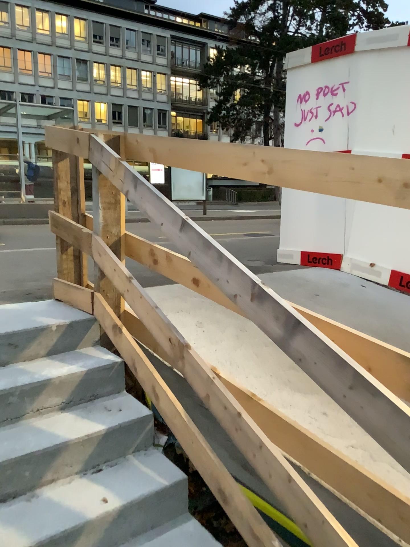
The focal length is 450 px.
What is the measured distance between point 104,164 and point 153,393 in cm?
110

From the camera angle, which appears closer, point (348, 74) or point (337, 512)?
point (337, 512)

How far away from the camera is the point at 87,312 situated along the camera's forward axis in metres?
2.53

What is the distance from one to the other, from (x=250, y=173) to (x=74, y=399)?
1.32 metres

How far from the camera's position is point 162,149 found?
2059 mm

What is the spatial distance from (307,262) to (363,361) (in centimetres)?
328

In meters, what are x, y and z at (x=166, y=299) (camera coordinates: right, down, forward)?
(-0.26, 0.22, 3.13)

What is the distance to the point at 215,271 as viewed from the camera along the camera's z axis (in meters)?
1.62

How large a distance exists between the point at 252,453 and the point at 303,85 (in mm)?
3904

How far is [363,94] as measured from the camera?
3932 millimetres

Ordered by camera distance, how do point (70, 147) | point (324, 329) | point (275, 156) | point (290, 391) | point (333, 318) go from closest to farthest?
1. point (324, 329)
2. point (275, 156)
3. point (290, 391)
4. point (70, 147)
5. point (333, 318)

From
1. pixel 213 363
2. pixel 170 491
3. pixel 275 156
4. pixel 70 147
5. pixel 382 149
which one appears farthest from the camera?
pixel 382 149

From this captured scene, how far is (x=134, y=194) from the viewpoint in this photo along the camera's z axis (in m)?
1.95

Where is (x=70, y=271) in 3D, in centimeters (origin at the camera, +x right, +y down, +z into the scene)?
(-83, 2, 282)

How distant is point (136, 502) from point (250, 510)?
1.50 feet

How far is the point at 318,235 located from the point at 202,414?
2.82 meters

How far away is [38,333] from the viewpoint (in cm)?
228

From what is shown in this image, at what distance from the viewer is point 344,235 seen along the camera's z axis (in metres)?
4.30

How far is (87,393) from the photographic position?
2166 mm

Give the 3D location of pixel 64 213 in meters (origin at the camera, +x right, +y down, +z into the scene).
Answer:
(-0.85, -0.33, 2.75)

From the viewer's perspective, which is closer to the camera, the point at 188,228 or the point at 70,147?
the point at 188,228

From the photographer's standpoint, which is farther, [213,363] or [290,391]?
[213,363]

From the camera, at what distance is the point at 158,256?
7.04 feet
